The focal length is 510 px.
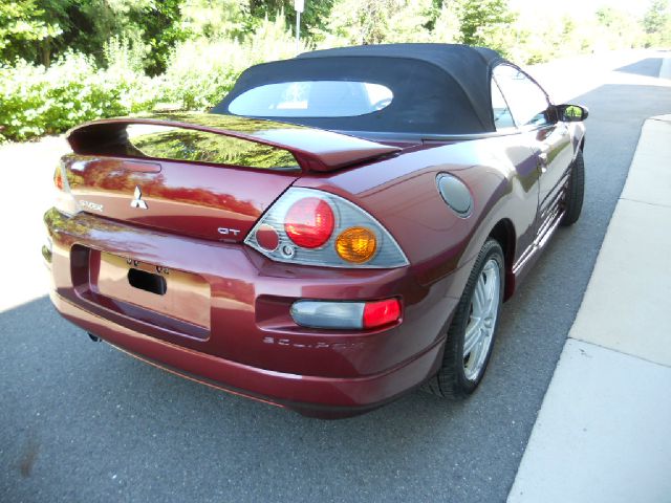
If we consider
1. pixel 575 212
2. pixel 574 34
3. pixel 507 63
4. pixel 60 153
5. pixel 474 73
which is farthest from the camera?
pixel 574 34

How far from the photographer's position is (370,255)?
5.12ft

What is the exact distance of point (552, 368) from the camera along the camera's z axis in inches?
102

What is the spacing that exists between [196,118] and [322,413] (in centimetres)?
125

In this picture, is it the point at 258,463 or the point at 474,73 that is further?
the point at 474,73

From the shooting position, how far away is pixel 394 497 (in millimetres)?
1821

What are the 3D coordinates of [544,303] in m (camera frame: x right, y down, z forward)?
(1.33, 0.33, 3.27)

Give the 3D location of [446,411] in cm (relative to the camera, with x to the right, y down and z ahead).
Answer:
(49, 70, 227)

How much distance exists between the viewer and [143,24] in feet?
59.5

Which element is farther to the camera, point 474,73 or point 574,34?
point 574,34

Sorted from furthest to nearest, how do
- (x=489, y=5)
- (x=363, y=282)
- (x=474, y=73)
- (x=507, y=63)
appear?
(x=489, y=5), (x=507, y=63), (x=474, y=73), (x=363, y=282)

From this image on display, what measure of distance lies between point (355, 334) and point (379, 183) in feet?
1.61

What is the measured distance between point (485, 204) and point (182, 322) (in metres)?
1.26

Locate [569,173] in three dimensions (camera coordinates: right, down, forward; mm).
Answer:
(1804, -601, 3965)

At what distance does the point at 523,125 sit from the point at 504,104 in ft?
0.78

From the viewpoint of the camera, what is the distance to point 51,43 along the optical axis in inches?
642

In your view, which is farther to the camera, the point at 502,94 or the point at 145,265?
the point at 502,94

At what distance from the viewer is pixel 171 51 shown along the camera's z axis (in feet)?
45.6

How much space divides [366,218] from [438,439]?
3.52 feet

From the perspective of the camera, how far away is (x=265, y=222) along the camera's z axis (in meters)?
1.58

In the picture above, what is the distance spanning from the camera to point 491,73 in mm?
2869

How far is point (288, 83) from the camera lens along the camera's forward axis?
292 centimetres

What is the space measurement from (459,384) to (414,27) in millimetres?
19250
